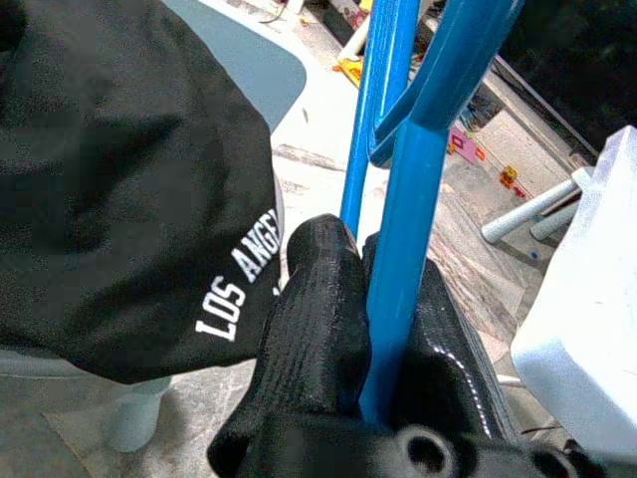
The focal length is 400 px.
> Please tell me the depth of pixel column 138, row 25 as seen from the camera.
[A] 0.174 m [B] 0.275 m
B
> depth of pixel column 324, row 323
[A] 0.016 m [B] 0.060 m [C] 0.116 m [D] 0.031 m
B
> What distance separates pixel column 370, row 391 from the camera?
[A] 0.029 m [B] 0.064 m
B
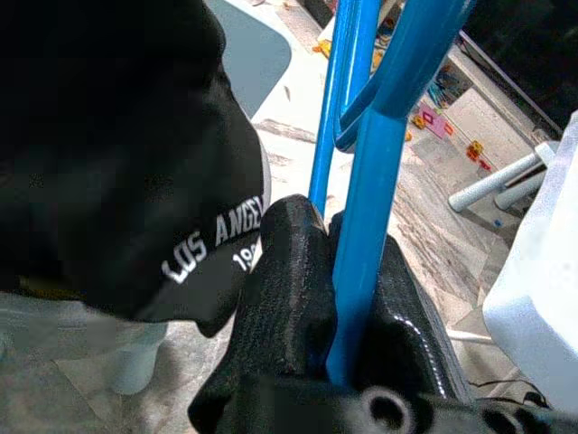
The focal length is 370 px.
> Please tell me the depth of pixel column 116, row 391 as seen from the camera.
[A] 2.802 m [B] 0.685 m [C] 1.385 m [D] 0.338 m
B
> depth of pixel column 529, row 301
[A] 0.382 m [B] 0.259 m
B
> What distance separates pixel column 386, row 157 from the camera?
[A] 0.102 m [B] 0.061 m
B
